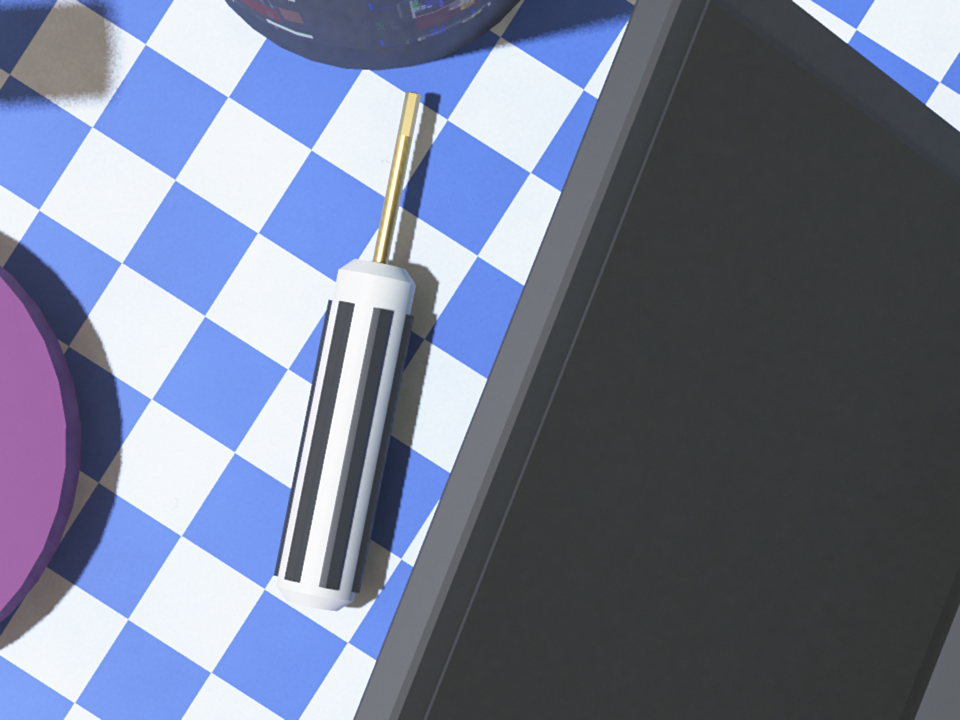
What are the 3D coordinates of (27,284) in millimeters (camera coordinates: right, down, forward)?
(-104, -17, 704)

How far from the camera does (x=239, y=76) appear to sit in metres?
0.705

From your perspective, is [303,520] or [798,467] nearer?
[798,467]

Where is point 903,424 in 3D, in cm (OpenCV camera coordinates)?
(8.7, 1.3, 63.2)

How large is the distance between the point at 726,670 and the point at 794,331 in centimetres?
7.0

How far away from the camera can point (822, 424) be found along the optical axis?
23.66 inches

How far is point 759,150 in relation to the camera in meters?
0.545

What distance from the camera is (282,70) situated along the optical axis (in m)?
0.705

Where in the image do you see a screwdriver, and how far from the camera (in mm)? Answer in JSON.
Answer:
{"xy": [350, 414], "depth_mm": 684}

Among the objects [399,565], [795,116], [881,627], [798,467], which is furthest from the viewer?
[399,565]

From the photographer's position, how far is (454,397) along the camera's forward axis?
703 mm

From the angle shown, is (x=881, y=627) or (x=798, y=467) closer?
(x=798, y=467)

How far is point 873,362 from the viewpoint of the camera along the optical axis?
2.005 ft

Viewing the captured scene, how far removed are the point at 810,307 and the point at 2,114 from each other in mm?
217

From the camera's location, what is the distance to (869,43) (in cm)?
70.4

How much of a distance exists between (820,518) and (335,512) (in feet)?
0.401

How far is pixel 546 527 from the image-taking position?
52.5 centimetres

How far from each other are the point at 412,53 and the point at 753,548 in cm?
15.3
